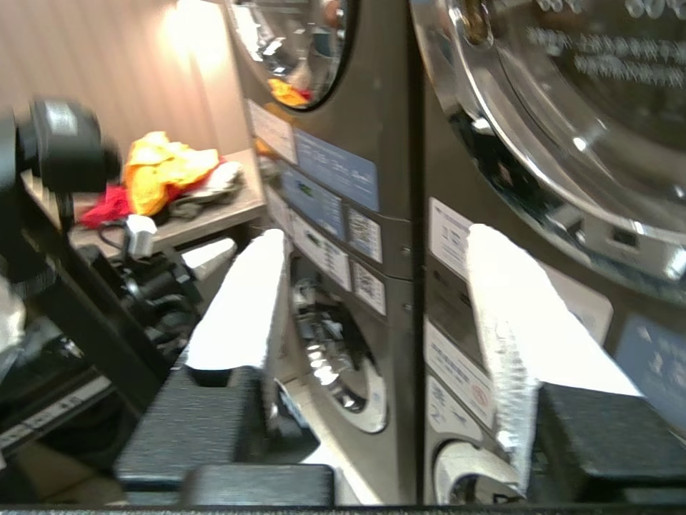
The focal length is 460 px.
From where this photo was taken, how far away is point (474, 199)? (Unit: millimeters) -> Approx. 556 mm
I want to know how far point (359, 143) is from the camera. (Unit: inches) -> Approx. 29.9 in
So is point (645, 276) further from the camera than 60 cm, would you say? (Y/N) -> N
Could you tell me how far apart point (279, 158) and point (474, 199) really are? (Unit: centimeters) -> Approx. 63.2 cm
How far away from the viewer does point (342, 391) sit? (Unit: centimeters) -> Approx. 139.3 cm
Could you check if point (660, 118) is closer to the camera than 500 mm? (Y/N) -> Y
